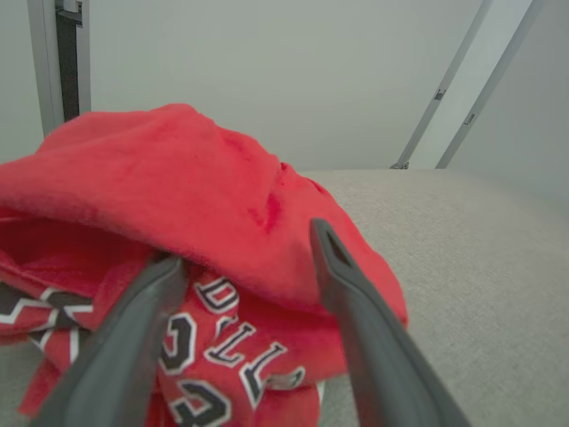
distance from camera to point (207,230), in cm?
Around 9.5 cm
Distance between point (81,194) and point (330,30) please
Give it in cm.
Around 71.4 cm
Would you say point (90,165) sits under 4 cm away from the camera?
No
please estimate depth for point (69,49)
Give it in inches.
Around 15.6 in
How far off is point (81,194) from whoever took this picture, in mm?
Around 79 mm
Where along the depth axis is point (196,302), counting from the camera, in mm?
Around 93 mm
